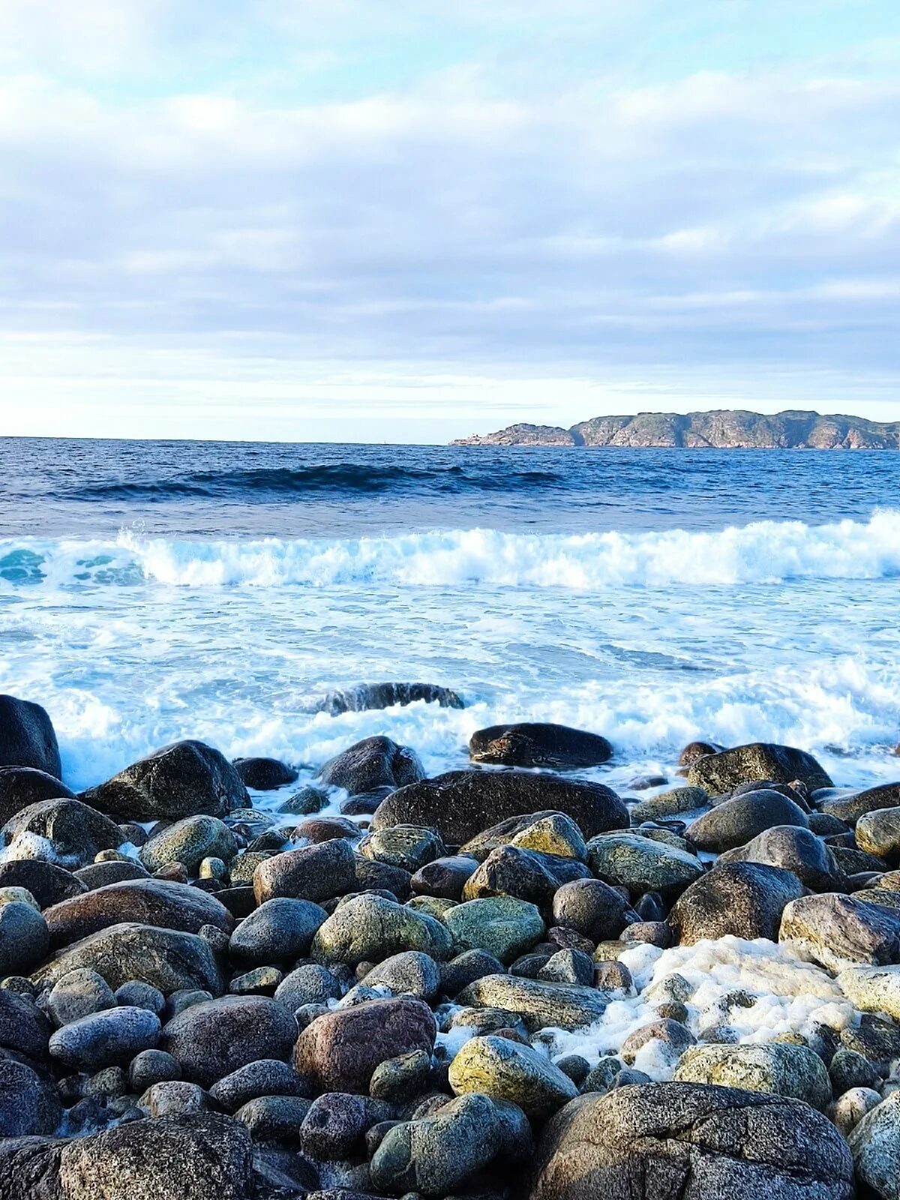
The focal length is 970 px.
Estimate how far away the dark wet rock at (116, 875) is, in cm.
507.8
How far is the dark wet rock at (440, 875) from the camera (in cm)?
512.1
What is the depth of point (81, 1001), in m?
3.521
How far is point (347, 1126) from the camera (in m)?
2.854
